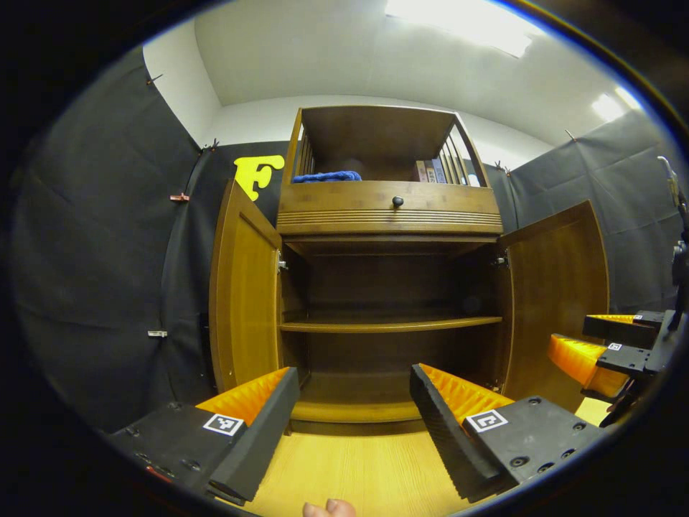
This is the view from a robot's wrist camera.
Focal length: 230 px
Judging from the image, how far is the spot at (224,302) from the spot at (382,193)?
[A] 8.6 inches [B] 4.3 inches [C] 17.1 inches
[C]
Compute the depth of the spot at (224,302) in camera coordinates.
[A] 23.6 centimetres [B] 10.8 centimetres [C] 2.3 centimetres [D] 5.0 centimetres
[A]
